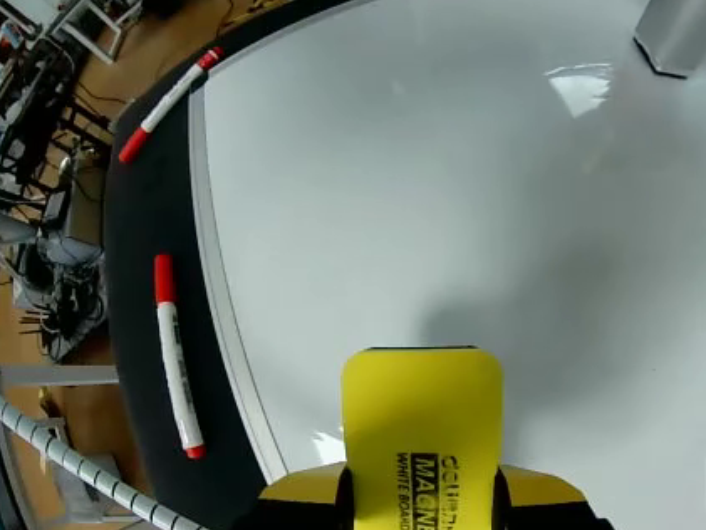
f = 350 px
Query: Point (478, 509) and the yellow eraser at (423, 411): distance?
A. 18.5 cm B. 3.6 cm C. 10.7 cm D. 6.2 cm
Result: B
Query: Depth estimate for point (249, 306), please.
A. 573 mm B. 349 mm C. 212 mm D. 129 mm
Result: C
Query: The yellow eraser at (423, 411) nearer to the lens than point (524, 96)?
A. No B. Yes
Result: B
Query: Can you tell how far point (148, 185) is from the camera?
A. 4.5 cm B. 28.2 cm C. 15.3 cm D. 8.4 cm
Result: B
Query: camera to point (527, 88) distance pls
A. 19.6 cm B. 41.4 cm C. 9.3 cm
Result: A
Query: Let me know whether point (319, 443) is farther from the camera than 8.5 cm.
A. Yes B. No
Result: A
